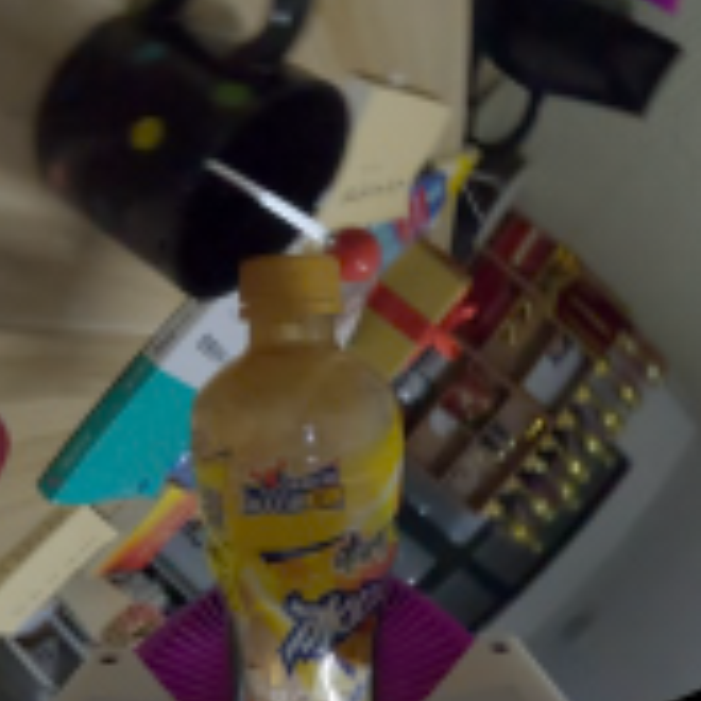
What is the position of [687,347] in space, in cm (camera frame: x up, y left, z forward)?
(8.7, -227.8, 248.9)

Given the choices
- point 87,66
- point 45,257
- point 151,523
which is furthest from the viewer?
point 151,523

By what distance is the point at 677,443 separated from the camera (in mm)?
2970

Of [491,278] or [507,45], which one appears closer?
[507,45]

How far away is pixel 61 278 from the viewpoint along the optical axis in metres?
0.21

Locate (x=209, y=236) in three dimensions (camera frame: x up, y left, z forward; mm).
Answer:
(48, 56, 180)

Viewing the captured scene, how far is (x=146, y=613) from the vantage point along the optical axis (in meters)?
0.45

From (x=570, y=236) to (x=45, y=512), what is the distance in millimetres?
3102

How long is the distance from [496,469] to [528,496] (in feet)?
1.02

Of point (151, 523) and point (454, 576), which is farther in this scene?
point (454, 576)

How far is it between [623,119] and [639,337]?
195.1cm

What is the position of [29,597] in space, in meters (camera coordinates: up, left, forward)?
(-0.259, 0.340, 0.354)

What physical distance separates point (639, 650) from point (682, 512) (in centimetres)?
111.0

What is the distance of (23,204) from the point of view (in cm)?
16.1

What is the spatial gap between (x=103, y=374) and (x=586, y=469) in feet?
11.15

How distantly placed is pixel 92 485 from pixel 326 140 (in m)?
0.33

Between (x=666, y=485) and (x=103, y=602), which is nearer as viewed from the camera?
(x=103, y=602)

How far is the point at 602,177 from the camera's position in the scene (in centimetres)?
195.0

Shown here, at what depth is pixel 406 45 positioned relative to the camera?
0.34m

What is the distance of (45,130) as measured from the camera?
13.4cm

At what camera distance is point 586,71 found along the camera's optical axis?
42.19 inches

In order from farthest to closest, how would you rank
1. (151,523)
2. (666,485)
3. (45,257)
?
(666,485) > (151,523) > (45,257)

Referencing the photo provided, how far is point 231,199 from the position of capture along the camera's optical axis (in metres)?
0.19
